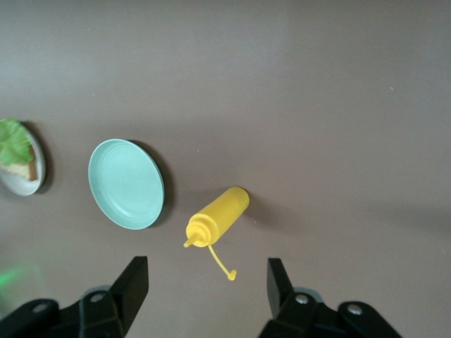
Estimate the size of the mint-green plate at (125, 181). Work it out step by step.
Physical size ≈ 19.7 cm
Edge pixels: (105, 141), (147, 226)
Size in pixels = sqrt((147 - 105)^2 + (226 - 141)^2) = 95 px
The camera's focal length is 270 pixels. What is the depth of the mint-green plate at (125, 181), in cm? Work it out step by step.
Distance = focal length * physical size / size in pixels = 270 * 19.7 / 95 = 56.0 cm
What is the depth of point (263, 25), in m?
0.404
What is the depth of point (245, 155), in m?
0.467
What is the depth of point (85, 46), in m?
0.546
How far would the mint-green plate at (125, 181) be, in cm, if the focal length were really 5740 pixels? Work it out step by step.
Distance = focal length * physical size / size in pixels = 5740 * 19.7 / 95 = 1190.3 cm
